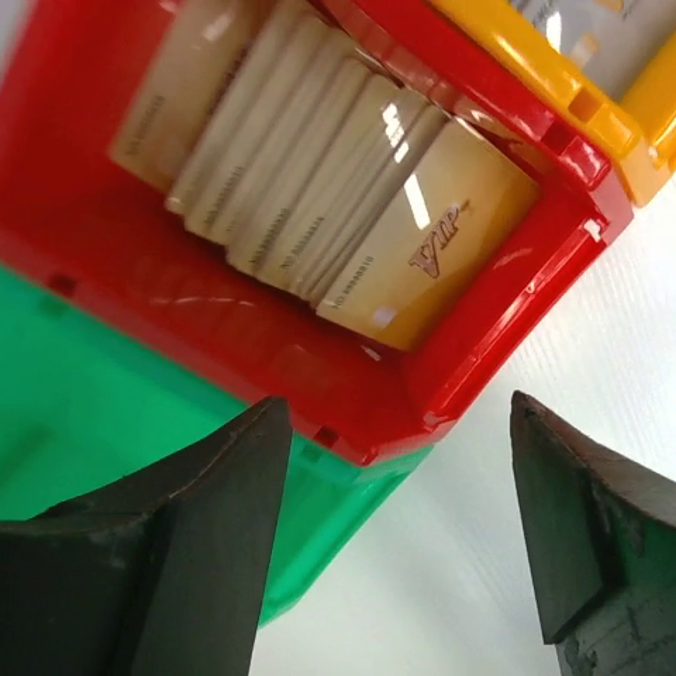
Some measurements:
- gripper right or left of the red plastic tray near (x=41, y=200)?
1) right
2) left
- 1
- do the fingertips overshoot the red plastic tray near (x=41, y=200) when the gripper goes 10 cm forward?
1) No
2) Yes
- 2
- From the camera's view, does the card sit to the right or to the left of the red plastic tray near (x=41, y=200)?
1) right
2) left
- 1
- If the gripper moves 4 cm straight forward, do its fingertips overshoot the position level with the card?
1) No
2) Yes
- 1
